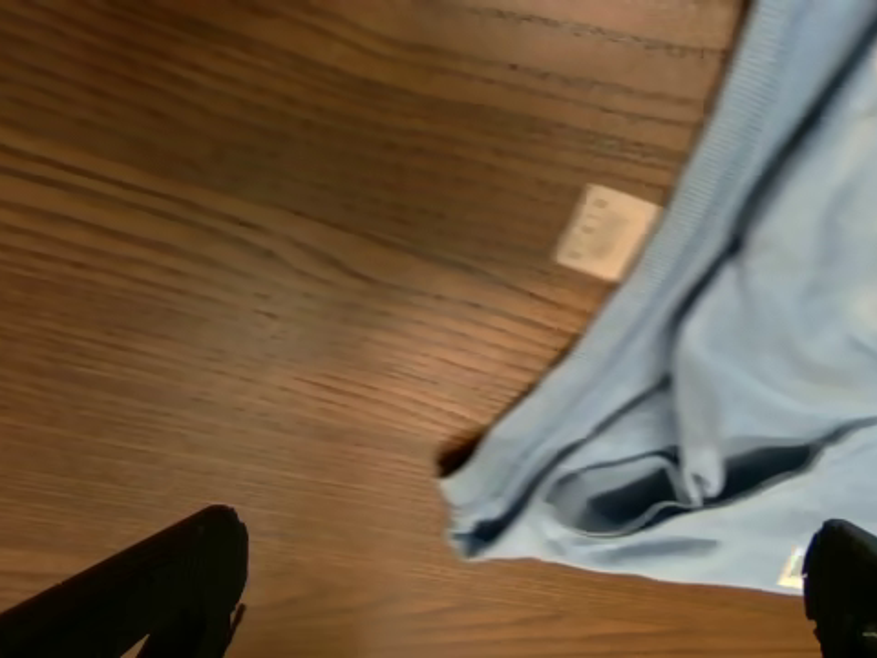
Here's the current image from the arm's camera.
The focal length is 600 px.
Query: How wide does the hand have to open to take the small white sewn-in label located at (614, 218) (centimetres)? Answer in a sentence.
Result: The small white sewn-in label located at (614, 218) is roughly 2.3 cm across.
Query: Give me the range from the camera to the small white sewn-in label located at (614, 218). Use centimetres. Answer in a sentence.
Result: From the viewpoint of this photo, the small white sewn-in label located at (614, 218) is 17.6 cm away.
